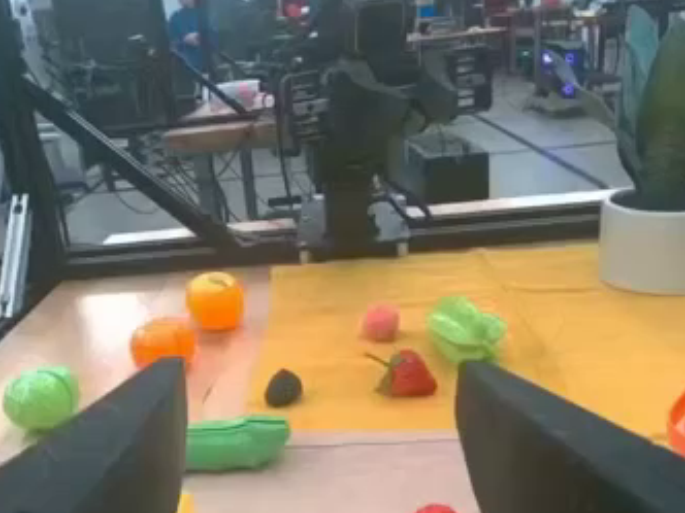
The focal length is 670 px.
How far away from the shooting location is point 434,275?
692 mm

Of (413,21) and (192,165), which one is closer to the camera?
(413,21)

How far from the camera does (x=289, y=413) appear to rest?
458 mm

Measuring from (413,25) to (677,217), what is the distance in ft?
0.895

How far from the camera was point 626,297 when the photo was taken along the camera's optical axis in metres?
0.602

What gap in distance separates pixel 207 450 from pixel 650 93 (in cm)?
43.5

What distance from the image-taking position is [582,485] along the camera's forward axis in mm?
73

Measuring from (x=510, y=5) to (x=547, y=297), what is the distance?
4436 millimetres

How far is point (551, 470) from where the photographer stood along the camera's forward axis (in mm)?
79

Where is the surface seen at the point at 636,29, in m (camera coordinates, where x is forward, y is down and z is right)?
(0.614, -0.193, 0.248)

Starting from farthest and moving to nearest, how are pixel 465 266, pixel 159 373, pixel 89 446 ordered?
pixel 465 266
pixel 159 373
pixel 89 446

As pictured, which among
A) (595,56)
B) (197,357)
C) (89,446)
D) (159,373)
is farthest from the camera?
(595,56)

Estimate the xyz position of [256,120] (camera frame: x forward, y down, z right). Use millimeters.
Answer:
(2010, -404, -261)

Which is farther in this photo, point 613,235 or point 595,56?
point 595,56

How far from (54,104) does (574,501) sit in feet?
2.429

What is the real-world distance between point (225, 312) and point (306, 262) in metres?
0.183

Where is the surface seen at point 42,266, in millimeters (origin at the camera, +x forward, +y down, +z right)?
(753, 11, -352)

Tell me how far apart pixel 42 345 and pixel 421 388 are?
0.361 m

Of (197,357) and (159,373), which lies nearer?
(159,373)

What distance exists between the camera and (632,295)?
1.989ft

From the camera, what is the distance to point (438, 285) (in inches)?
26.25

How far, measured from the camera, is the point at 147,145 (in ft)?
6.680

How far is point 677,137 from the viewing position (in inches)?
22.58
